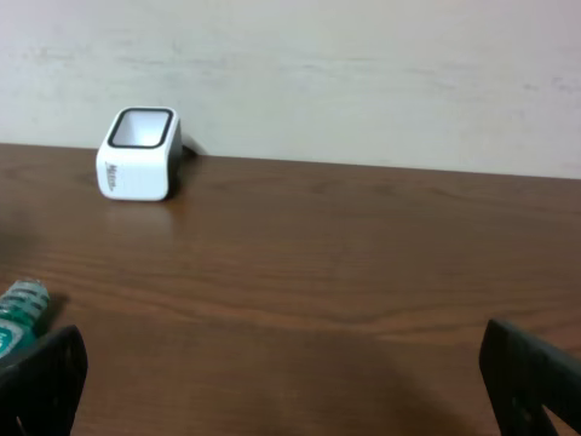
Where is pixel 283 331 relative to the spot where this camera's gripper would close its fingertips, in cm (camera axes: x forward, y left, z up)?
(22.4, 0.2, -5.7)

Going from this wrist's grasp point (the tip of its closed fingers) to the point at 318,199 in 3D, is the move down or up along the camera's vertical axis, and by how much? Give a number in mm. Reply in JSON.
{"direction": "up", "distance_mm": 59}

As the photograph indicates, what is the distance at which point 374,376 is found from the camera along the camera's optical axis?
287 mm

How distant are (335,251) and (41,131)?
20.23 inches

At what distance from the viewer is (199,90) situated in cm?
55.4

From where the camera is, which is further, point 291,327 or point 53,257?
point 53,257

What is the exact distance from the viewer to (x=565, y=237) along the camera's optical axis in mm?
458

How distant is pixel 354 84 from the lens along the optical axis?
20.94 inches

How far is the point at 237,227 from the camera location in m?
0.445

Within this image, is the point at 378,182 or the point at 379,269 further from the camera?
the point at 378,182

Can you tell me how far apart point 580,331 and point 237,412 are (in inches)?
11.44

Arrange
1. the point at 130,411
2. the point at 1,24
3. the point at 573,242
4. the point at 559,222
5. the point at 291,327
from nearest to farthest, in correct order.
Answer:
the point at 130,411 < the point at 291,327 < the point at 573,242 < the point at 559,222 < the point at 1,24

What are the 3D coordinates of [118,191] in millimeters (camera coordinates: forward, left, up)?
(467, 209, 32)

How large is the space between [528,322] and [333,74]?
0.368 m

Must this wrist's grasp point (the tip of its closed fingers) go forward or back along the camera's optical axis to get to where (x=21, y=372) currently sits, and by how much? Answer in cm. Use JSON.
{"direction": "back", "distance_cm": 2.2}

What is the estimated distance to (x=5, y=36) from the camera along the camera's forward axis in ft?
1.768

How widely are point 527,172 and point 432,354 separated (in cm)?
39.5

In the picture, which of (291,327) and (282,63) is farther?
(282,63)

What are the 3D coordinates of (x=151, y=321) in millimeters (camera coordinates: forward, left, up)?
(318, 114, -85)

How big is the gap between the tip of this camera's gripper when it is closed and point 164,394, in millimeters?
207

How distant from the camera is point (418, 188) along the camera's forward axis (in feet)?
1.782

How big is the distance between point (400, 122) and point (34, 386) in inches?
21.49

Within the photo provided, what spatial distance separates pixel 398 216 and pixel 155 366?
32.4 centimetres

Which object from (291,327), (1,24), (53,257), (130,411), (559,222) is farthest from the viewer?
(1,24)

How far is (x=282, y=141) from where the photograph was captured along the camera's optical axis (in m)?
0.582

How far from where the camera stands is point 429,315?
1.125 ft

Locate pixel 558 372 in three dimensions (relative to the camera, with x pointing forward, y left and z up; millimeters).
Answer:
(70, -47, -27)
